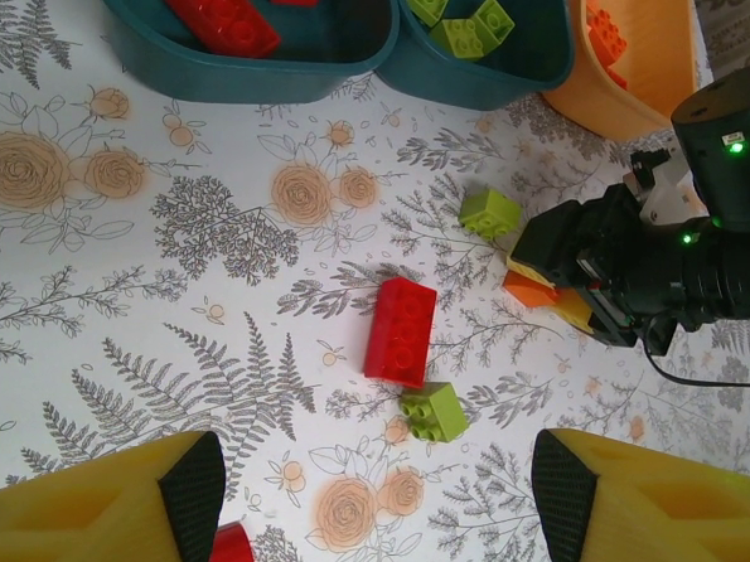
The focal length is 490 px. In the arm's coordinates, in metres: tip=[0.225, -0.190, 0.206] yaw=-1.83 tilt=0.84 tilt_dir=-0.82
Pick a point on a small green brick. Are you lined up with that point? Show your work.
Small green brick: at (488, 214)
Going straight down, the gripper lands at: (188, 415)
Gap right in the image ≈ 0.189 m
Gap up in the image ≈ 0.133 m
Image right, in the arm's axes = (cos(yaw), sin(yaw)) = (cos(-1.83), sin(-1.83)) = (-0.256, -0.967)
Image up, in the arm's axes = (-sin(yaw), cos(yaw)) = (0.967, -0.256)
Move = gap right × image right + gap up × image up = 0.189 × (-0.256, -0.967) + 0.133 × (0.967, -0.256) = (0.080, -0.217) m
Target = tip + move = (0.225, -0.190) + (0.080, -0.217) = (0.305, -0.407) m
Distance to move = √(0.080² + (-0.217)²) = 0.231 m
Lined up (within 0.02 m)? 0.231 ≥ 0.02, so no
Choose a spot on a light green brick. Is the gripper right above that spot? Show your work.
Light green brick: at (494, 23)
Going straight down, the gripper lands at: (188, 415)
Gap right in the image ≈ 0.212 m
Gap up in the image ≈ 0.304 m
Image right, in the arm's axes = (cos(yaw), sin(yaw)) = (cos(-1.83), sin(-1.83)) = (-0.256, -0.967)
Image up, in the arm's axes = (-sin(yaw), cos(yaw)) = (0.967, -0.256)
Move = gap right × image right + gap up × image up = 0.212 × (-0.256, -0.967) + 0.304 × (0.967, -0.256) = (0.240, -0.283) m
Target = tip + move = (0.225, -0.190) + (0.240, -0.283) = (0.465, -0.473) m
Distance to move = √(0.240² + (-0.283)²) = 0.371 m
Lined up (within 0.02 m)? 0.371 ≥ 0.02, so no
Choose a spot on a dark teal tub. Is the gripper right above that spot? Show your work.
Dark teal tub: at (337, 39)
Going straight down, the gripper lands at: (188, 415)
Gap right in the image ≈ 0.074 m
Gap up in the image ≈ 0.241 m
Image right, in the arm's axes = (cos(yaw), sin(yaw)) = (cos(-1.83), sin(-1.83)) = (-0.256, -0.967)
Image up, in the arm's axes = (-sin(yaw), cos(yaw)) = (0.967, -0.256)
Move = gap right × image right + gap up × image up = 0.074 × (-0.256, -0.967) + 0.241 × (0.967, -0.256) = (0.214, -0.133) m
Target = tip + move = (0.225, -0.190) + (0.214, -0.133) = (0.439, -0.323) m
Distance to move = √(0.214² + (-0.133)²) = 0.252 m
Lined up (within 0.02 m)? 0.252 ≥ 0.02, so no
